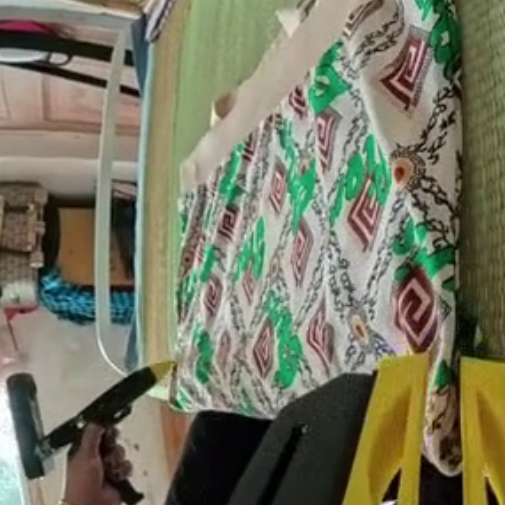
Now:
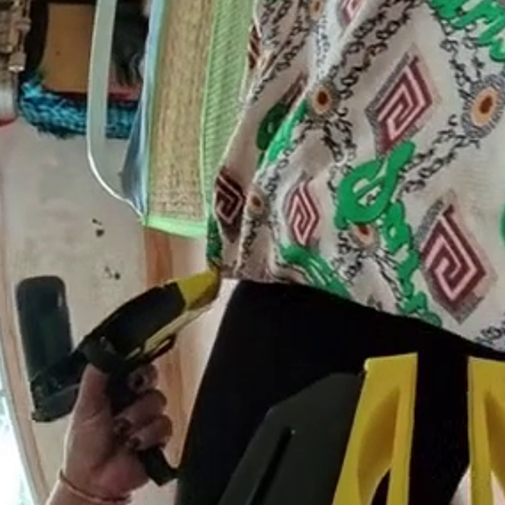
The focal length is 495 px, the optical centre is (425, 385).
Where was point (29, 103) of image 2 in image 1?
[48, 294]
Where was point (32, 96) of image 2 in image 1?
[51, 288]
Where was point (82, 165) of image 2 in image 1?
[95, 348]
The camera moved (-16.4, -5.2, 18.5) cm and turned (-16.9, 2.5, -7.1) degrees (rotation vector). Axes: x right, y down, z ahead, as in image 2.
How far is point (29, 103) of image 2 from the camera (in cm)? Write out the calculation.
In image 1: (48, 294)
Lens distortion: too large to triangulate
Depth ≈ 124.7 cm
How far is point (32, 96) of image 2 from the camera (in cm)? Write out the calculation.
In image 1: (51, 288)
Lens distortion: too large to triangulate
Depth ≈ 122.4 cm
